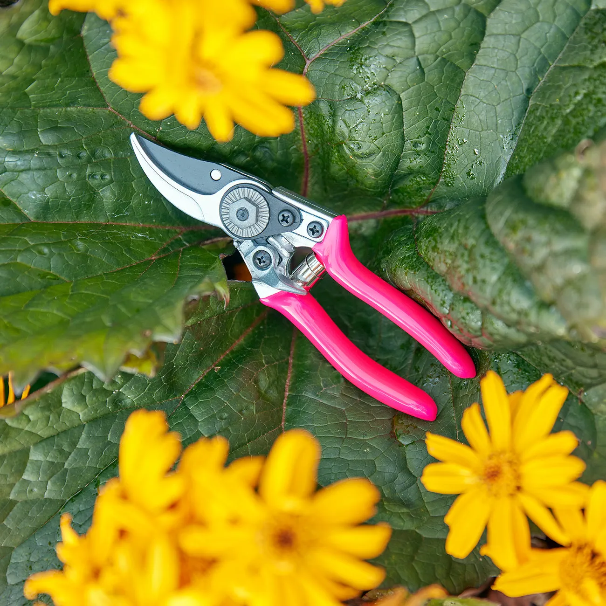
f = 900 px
what depth is the curved steel blade seen at (188,179) at
[cm] Return JSON. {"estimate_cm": 39.9}
Taking depth into account, what's the distance between the flower petal seen at (152,461) and the curved steel blade seen at (188,179) (cm)? Return JSON. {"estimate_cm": 13.4}
distance from camera to pixel (342,464) (cm)? Return JSON. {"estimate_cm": 40.7}
Looking at this photo, what's the depth of the yellow flower seen at (506,471) (cm)? Return JSON. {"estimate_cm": 35.8}
quick check: pixel (297,55) or the flower petal seen at (152,461) closer to cam? Return JSON. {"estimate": "flower petal seen at (152,461)"}
